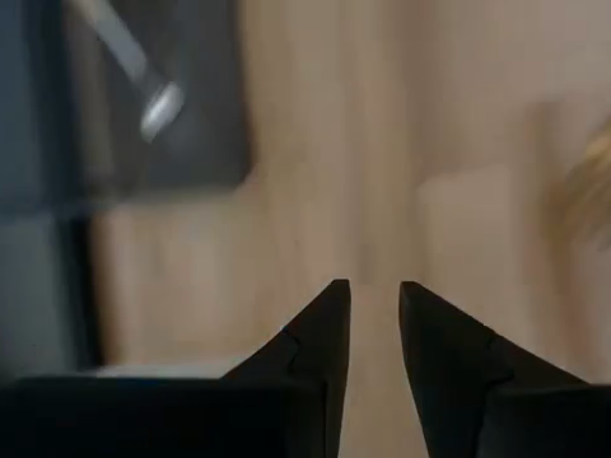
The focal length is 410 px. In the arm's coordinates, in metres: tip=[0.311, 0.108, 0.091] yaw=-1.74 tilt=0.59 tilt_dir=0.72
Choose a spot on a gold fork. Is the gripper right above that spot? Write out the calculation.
Gold fork: at (602, 191)
Spot straight below the gripper: (461, 274)
Offset right in the picture: about 0.059 m
Offset up in the picture: about 0.036 m
Picture right, in the arm's axes = (cos(yaw), sin(yaw)) = (cos(-1.74), sin(-1.74)) = (-0.168, -0.986)
Picture up, in the arm's axes = (-sin(yaw), cos(yaw)) = (0.986, -0.168)
Move = offset right * picture right + offset up * picture up = 0.059 * (-0.168, -0.986) + 0.036 * (0.986, -0.168) = (0.026, -0.064) m
New position = tip + move = (0.311, 0.108) + (0.026, -0.064) = (0.337, 0.044) m
Length of the move = sqrt(0.026^2 + (-0.064)^2) = 0.069 m
Lined up (within 0.02 m)? 0.069 >= 0.02, so no
